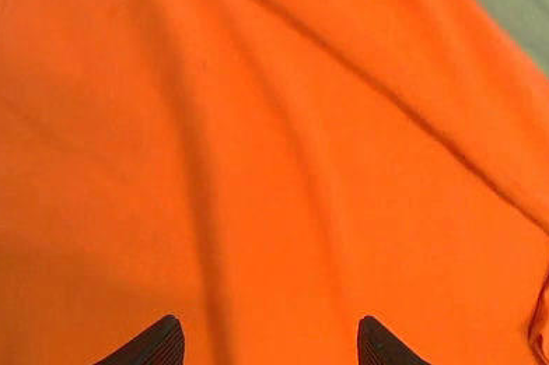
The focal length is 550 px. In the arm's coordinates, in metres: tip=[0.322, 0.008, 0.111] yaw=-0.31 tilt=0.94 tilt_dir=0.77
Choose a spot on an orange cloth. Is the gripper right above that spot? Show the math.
Orange cloth: pixel (262, 130)
Spot straight below the gripper: (150, 282)
Offset right in the image: about 0.053 m
Offset up in the image: about 0.066 m
Image right, in the arm's axes = (cos(yaw), sin(yaw)) = (cos(-0.31), sin(-0.31)) = (0.952, -0.305)
Image up, in the arm's axes = (-sin(yaw), cos(yaw)) = (0.305, 0.952)
Move = offset right * image right + offset up * image up = 0.053 * (0.952, -0.305) + 0.066 * (0.305, 0.952) = (0.071, 0.047) m
Target = tip + move = (0.322, 0.008) + (0.071, 0.047) = (0.393, 0.055) m
Length of the move = sqrt(0.071^2 + 0.047^2) = 0.085 m
Lined up (within 0.02 m)? 0.085 >= 0.02, so no
